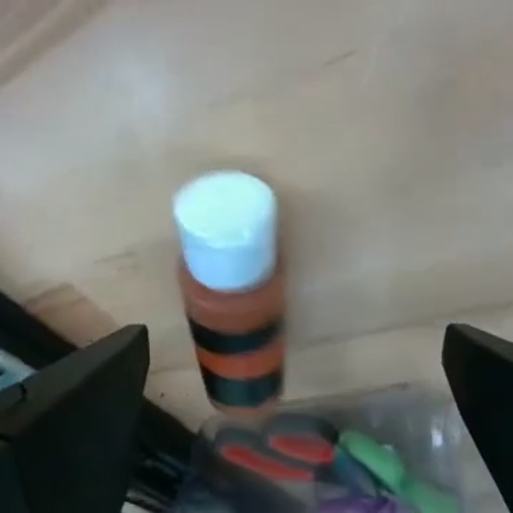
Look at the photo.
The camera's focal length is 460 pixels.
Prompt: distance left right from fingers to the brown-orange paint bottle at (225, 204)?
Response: left: 1.9 cm

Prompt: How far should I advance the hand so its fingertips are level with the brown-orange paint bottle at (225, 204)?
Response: around 2.9 cm

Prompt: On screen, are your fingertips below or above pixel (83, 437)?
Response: above

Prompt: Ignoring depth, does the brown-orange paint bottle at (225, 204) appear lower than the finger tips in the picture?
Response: no

